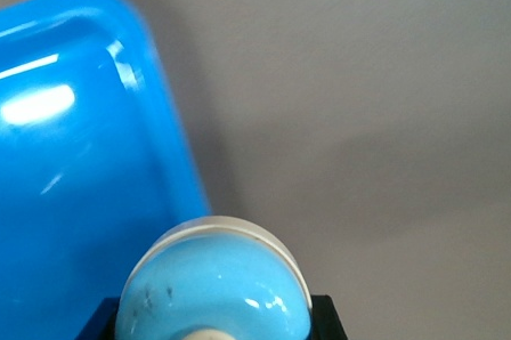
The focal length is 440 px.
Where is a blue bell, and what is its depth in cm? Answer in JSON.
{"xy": [213, 334], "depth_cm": 11.2}
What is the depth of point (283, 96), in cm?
25.8
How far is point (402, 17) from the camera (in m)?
0.246
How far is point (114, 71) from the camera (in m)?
0.254
